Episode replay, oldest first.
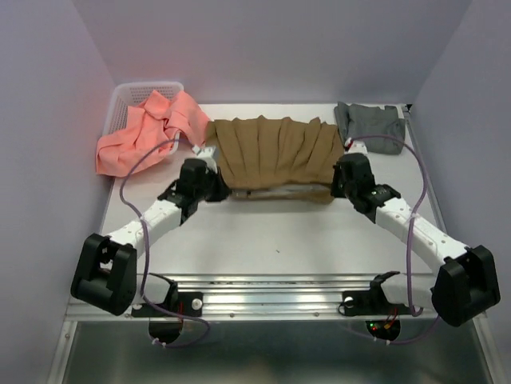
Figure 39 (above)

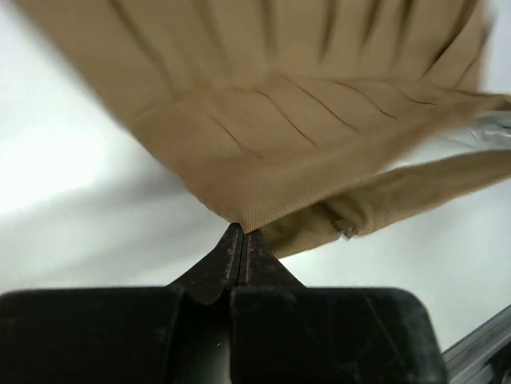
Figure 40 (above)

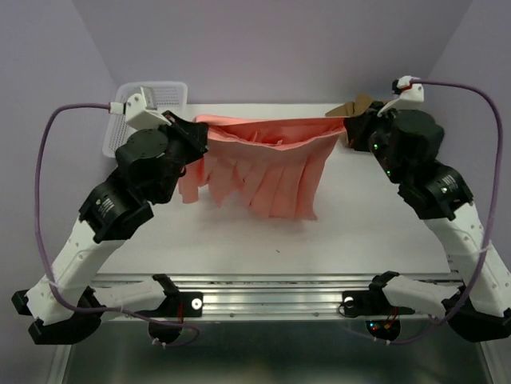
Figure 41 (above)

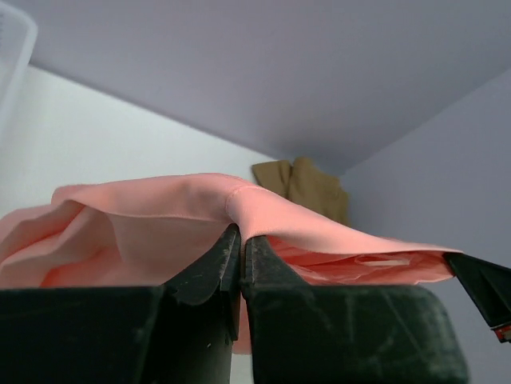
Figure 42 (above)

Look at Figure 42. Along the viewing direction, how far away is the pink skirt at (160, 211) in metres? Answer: ~0.17 m
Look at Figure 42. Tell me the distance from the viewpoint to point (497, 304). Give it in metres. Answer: ~0.32 m
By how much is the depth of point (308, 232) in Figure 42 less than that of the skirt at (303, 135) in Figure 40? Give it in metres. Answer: 0.11 m
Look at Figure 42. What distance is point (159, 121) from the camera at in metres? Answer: ~0.77 m
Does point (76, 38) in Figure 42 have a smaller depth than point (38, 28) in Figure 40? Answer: No
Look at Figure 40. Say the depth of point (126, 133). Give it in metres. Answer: ~0.22 m
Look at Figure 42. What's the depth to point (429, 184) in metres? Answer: ~0.84 m
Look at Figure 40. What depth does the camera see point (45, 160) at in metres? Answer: ~0.20 m
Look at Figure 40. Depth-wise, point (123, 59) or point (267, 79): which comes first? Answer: Point (123, 59)
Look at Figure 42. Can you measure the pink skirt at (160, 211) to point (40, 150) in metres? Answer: ~0.53 m
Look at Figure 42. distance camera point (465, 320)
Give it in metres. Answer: ~0.70 m
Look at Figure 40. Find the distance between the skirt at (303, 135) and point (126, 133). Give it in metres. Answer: ~0.14 m
